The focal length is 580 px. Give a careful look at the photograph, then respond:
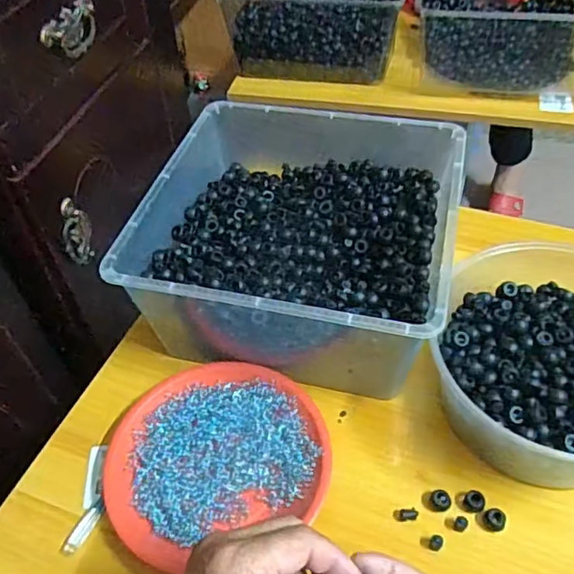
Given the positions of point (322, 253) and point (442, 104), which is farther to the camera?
point (442, 104)

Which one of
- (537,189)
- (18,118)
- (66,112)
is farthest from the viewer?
(537,189)

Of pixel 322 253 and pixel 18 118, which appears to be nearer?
pixel 18 118

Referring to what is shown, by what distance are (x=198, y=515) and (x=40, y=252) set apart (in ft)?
1.09

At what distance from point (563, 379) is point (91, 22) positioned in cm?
58.6

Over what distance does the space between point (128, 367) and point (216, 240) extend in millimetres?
165

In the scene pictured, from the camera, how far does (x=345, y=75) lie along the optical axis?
0.98 m

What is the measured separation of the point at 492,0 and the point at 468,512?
37.68 inches

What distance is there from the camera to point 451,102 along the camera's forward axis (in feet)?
3.12

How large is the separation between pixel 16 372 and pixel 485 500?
50.8cm

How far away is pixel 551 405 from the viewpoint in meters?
0.48

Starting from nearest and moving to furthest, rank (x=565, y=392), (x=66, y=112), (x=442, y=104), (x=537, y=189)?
(x=565, y=392) → (x=66, y=112) → (x=442, y=104) → (x=537, y=189)

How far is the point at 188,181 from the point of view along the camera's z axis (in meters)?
0.65

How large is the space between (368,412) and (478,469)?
4.35 inches

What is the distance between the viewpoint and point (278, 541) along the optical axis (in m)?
0.30

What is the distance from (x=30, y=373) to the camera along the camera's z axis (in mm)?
667

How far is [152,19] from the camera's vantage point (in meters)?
0.73

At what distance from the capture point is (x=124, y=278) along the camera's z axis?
0.50 meters

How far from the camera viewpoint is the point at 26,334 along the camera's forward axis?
0.65 metres

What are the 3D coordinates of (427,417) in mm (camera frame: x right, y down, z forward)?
(136, 127, 557)

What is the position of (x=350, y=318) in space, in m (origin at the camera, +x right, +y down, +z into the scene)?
(0.050, 0.025, 0.456)

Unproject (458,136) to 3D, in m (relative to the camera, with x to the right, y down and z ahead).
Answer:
(0.186, -0.163, 0.624)

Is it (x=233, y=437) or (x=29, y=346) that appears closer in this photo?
(x=233, y=437)
